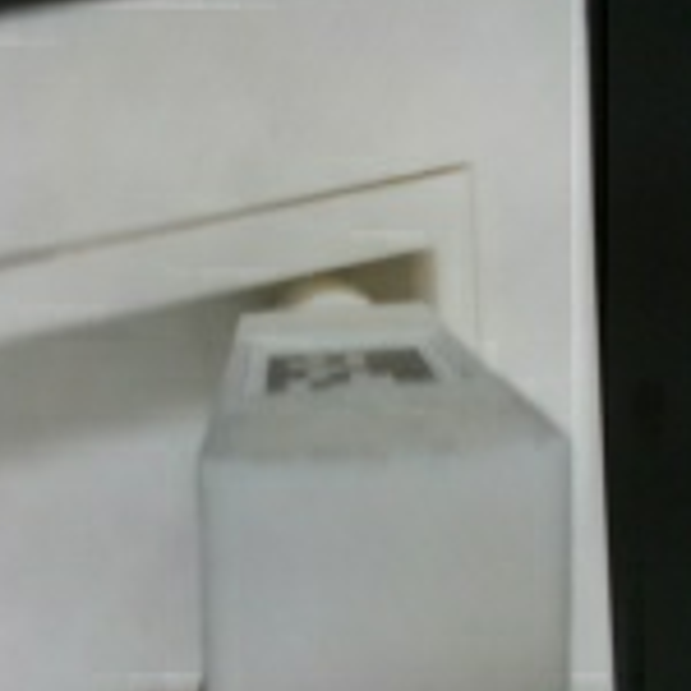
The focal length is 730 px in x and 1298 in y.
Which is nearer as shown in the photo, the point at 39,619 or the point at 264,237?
the point at 264,237

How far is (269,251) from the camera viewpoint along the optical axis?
11.8 centimetres

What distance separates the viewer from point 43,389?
5.50 inches

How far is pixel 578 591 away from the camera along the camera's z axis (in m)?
0.126

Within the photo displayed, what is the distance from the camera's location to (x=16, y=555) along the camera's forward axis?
0.141 metres

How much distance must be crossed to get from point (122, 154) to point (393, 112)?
4.4cm

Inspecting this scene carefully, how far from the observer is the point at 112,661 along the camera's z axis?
14.5cm

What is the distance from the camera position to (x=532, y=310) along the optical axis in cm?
12.3

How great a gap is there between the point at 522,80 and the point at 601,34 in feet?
0.125

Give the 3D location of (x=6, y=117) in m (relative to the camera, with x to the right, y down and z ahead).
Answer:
(-0.052, -0.020, 0.112)

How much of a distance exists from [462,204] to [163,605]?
74 millimetres

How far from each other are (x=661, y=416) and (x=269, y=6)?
97mm

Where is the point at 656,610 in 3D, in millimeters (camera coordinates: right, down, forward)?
(67, 32, 159)

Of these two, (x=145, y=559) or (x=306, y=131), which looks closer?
(x=306, y=131)

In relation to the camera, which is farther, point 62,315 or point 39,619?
point 39,619

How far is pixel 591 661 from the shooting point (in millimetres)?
128

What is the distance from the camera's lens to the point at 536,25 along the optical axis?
4.75 inches

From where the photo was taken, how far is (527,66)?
0.121 m

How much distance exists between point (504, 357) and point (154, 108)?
0.202 feet

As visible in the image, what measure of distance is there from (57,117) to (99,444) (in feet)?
0.140

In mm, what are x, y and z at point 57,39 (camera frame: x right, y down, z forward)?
(-44, -27, 112)
